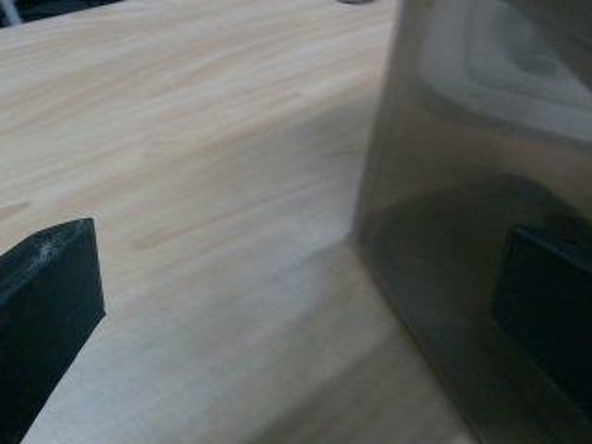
Input: The spot at pixel (226, 239) and the spot at pixel (67, 419): which one is nearer to the camera?
Output: spot at pixel (67, 419)
Input: What's the z-distance of the spot at pixel (476, 241) from the camera in cm? Number only.
Output: 12.1
Input: Would the spot at pixel (285, 215) be more than 9 centimetres from the camera in this shot?
Output: Yes.
Input: What's the distance from my viewpoint to the spot at pixel (10, 154) in cm? Number only.
Output: 21.1
Input: Tell me the distance from the viewpoint to the spot at pixel (139, 148). Use cm. Number only.
Output: 22.4
Input: Estimate how far from the lens the spot at pixel (132, 41) is. Use cm. Number only.
Output: 29.6
Input: Measure how far the spot at pixel (476, 241) and the spot at pixel (67, 419) are from each other. Use cm. Number only.
Output: 14.8
